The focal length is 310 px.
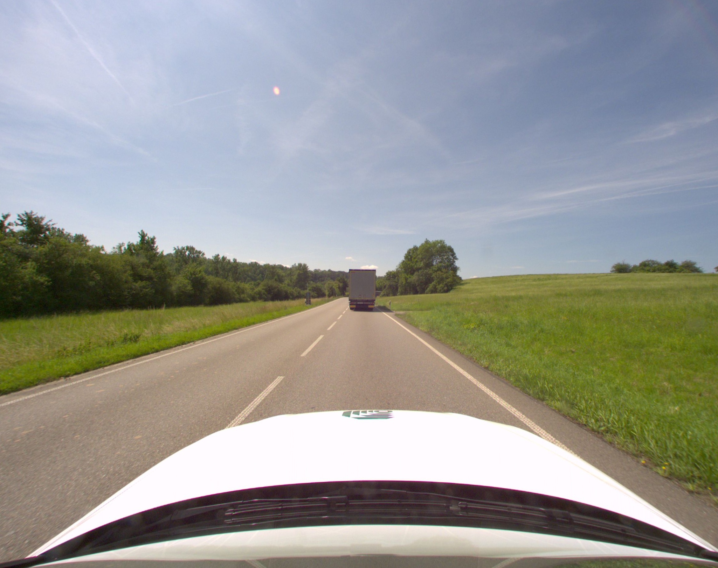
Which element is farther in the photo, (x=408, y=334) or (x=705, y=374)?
(x=408, y=334)

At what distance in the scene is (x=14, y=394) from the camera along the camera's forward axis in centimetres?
495

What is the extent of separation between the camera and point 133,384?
5373mm

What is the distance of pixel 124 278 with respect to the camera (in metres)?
36.1

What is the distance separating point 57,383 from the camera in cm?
552

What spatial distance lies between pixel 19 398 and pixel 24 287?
29.9 metres

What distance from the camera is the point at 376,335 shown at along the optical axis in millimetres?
11745

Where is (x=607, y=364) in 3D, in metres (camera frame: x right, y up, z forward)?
(6.15, -1.96, 7.48)

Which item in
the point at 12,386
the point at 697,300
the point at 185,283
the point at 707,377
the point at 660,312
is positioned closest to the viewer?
the point at 12,386

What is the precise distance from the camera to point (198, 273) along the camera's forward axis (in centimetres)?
5679

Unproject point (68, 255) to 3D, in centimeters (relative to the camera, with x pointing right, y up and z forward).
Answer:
(-2796, 269, 3020)

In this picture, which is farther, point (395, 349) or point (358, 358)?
point (395, 349)

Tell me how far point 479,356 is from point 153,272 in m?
46.8

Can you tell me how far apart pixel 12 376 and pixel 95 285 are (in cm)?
3606

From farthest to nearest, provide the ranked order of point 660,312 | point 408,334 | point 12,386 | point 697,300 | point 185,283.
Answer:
point 185,283
point 697,300
point 660,312
point 408,334
point 12,386

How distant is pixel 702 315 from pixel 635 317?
2.56m

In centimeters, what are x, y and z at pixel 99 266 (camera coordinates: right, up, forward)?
(-2813, 184, 3387)

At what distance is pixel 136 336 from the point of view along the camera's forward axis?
1006 centimetres

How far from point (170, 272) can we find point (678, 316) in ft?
180

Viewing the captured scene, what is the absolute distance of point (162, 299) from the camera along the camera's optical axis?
44.4 metres

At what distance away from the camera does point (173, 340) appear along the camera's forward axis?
9719 mm

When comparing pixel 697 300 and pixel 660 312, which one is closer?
pixel 660 312

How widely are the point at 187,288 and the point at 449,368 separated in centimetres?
5489
